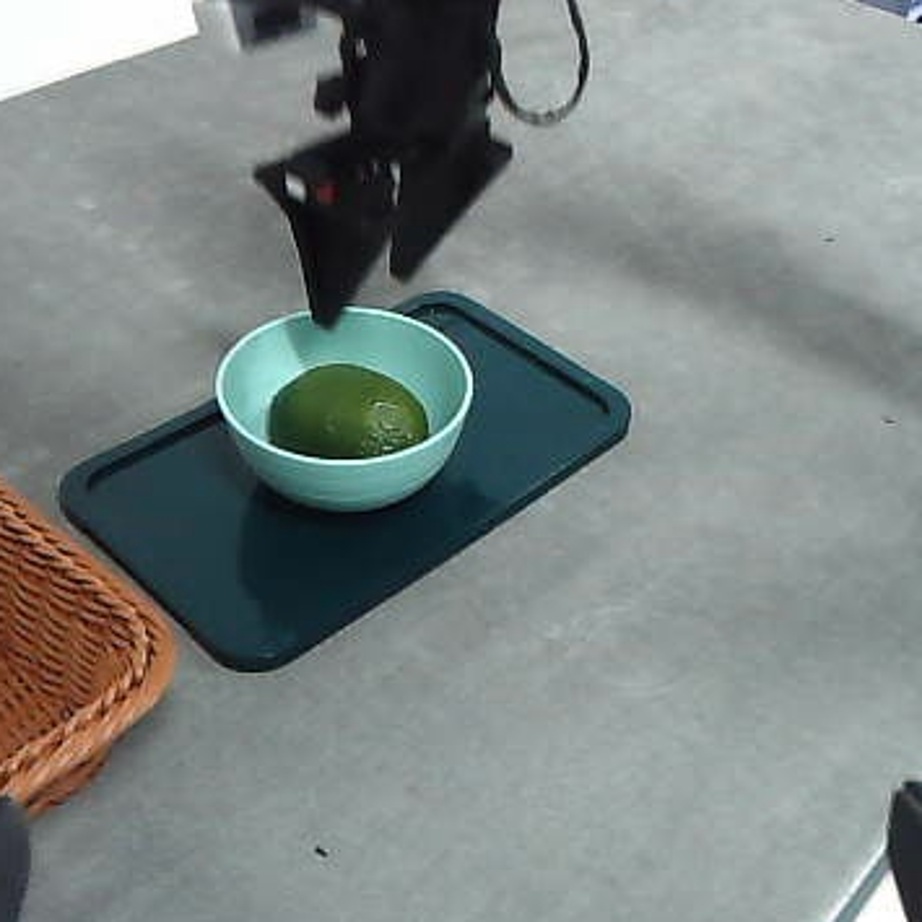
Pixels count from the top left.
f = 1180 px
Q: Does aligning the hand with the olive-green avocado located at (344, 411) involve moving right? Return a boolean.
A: false
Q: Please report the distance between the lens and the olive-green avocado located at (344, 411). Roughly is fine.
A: Maybe 560 mm.
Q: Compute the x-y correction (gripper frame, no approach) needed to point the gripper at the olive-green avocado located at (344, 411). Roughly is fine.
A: Move 58 mm left and 69 mm down.
